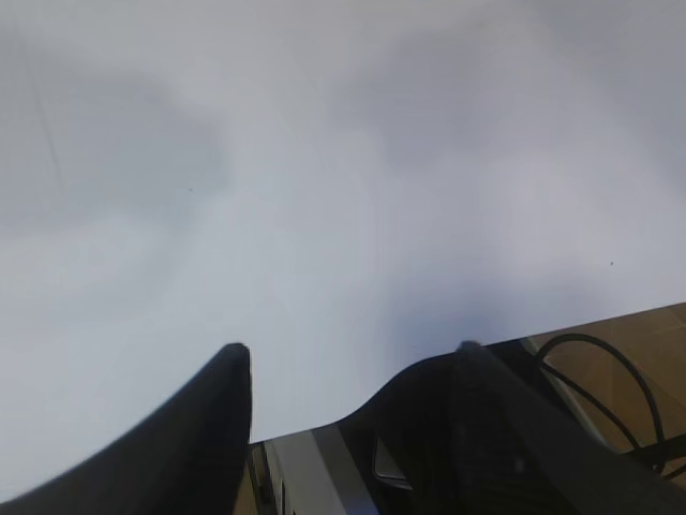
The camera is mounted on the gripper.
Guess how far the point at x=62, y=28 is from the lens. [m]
Somewhere near 0.213 m.

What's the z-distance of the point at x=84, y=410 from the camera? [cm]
It's about 24.4 cm away.

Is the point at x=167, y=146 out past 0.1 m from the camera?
Yep

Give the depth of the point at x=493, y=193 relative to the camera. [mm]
It's about 273 mm away.

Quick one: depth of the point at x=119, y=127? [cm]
The point at x=119, y=127 sits about 22.5 cm away.

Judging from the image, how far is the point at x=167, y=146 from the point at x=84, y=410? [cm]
About 12.7 cm.

